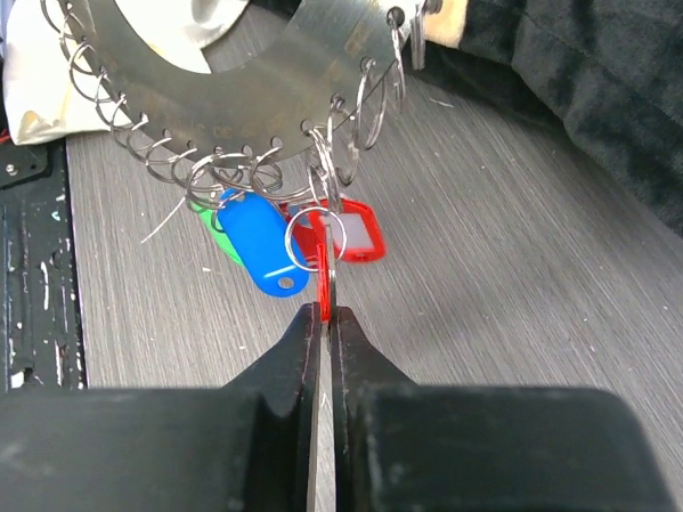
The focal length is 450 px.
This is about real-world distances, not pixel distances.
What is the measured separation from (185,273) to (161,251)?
34 millimetres

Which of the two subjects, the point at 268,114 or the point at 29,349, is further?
the point at 29,349

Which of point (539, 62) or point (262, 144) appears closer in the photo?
point (262, 144)

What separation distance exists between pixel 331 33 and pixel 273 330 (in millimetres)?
279

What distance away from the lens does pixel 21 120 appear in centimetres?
43.3

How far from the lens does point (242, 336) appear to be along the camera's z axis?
355mm

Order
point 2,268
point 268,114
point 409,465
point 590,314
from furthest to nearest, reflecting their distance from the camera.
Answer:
point 2,268 > point 590,314 > point 268,114 > point 409,465

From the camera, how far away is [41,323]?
1.241 ft

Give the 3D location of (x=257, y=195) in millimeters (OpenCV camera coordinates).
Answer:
(-28, -20, 149)

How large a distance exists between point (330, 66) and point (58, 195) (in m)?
0.432

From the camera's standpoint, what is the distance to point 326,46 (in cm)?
10.6

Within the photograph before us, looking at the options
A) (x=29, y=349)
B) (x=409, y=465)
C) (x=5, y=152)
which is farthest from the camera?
(x=5, y=152)

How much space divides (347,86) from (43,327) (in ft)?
1.266

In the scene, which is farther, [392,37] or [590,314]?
[590,314]

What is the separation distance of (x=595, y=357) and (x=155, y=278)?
354mm

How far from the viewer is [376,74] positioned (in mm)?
104

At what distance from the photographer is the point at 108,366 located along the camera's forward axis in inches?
14.00

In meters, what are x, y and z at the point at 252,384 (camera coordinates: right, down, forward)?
(-0.016, 0.024, 0.082)

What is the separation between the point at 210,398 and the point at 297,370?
0.182ft

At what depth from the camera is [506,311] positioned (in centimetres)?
34.2

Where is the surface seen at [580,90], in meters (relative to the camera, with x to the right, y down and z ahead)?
(0.155, -0.107, 0.292)

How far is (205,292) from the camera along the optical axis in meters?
0.375

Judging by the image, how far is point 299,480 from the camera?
3.06 inches
